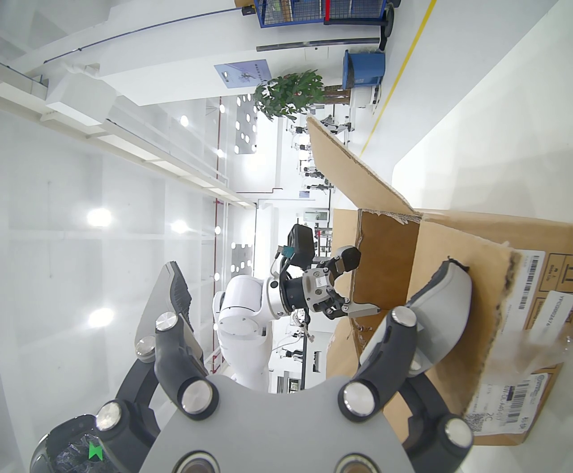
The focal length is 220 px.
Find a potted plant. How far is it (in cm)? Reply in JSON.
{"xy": [285, 96], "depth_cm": 238.0}
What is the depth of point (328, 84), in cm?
257.3
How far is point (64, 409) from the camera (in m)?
2.847
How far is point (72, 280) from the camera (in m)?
3.057
